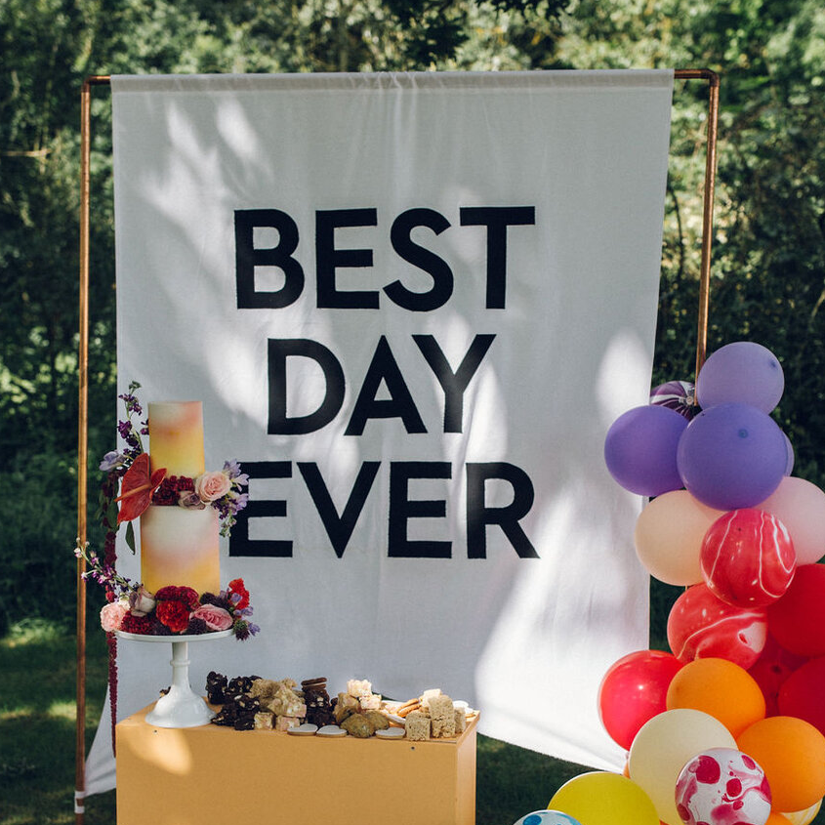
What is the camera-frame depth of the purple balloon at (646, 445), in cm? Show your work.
Edges: (649, 404), (649, 497)
True size parallel to the image plane ~ 22.2 cm
Apparent size = 497 - 404 = 93 px
Focal length ~ 1160 px
Distance from the camera = focal length * true size / apparent size = 1160 * 22.2 / 93 = 276.9 cm
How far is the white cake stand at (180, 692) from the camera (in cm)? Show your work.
Edges: (115, 633), (232, 633)
True size parallel to the image plane ~ 26.7 cm
Apparent size = 232 - 115 = 117 px
Distance from the camera = focal length * true size / apparent size = 1160 * 26.7 / 117 = 264.7 cm
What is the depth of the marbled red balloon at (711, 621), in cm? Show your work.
Edges: (666, 627), (767, 627)
True size parallel to the image plane ~ 23.2 cm
Apparent size = 767 - 666 = 101 px
Distance from the camera = focal length * true size / apparent size = 1160 * 23.2 / 101 = 266.5 cm
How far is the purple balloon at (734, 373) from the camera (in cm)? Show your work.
Edges: (696, 381), (784, 381)
True size parallel to the image plane ~ 20.2 cm
Apparent size = 784 - 696 = 88 px
Distance from the camera = focal length * true size / apparent size = 1160 * 20.2 / 88 = 266.3 cm
